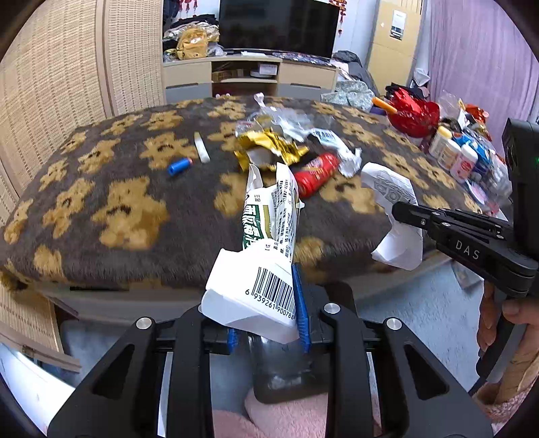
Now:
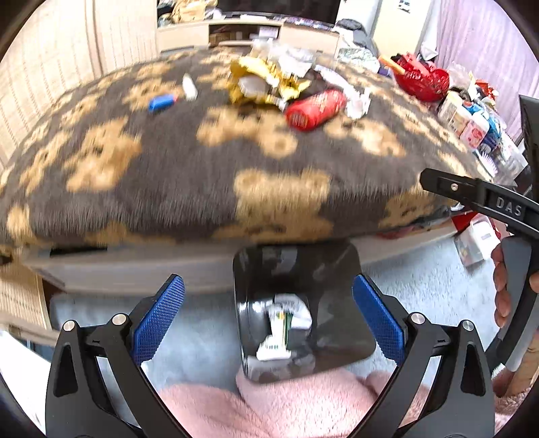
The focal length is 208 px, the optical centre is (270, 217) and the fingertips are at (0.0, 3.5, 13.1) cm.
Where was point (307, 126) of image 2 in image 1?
[306, 194]
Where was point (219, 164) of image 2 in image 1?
[235, 234]
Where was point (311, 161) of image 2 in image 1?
[308, 229]
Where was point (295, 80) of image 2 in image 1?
[295, 146]
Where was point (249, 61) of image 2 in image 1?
[256, 135]
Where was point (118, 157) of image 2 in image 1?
[148, 221]
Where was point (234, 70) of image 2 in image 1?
[242, 141]
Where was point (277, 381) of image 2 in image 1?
[282, 402]
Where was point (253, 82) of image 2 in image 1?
[259, 154]
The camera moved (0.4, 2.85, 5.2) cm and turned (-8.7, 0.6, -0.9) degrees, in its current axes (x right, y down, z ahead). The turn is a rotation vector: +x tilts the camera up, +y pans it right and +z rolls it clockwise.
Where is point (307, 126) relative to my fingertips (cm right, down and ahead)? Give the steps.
Same point in image 1: (306, 194)
Lens distortion: too large to triangulate
Depth by eye ≈ 20.0 cm
Right of the camera ≈ 3.9 cm
Down from the camera ≈ -9.4 cm
Offset = (right, down, depth) − fingertips = (3.9, -9.4, 20.0) − (0.0, 3.5, 13.1) = (3.9, -12.9, 6.9) cm
Would closing now pinch that exact spot? no
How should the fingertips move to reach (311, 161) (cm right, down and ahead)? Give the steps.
Same point in image 1: (308, 229)
Lens distortion: small
With the camera's turn undone = (308, 229) rotated by (8.7, -0.6, 0.9) degrees = (306, 198)
Parallax in y = 198 − 161 = 37 px
Pixels from centre = 198 − 217 = -19 px
Depth = (focal length × move down − pixels from centre × move ahead) / parallax = (208 × 2.85 − (-19) × 5.2) / 37 = (592.8 − (-98.8)) / 37 = 691.6 / 37 = 18.7 cm
Right of the camera ≈ 3.8 cm
Down from the camera ≈ -5.2 cm
Offset = (right, down, depth) − fingertips = (3.8, -5.2, 18.7) − (0.0, 3.5, 13.1) = (3.8, -8.7, 5.6) cm
Would closing now pinch that exact spot? no
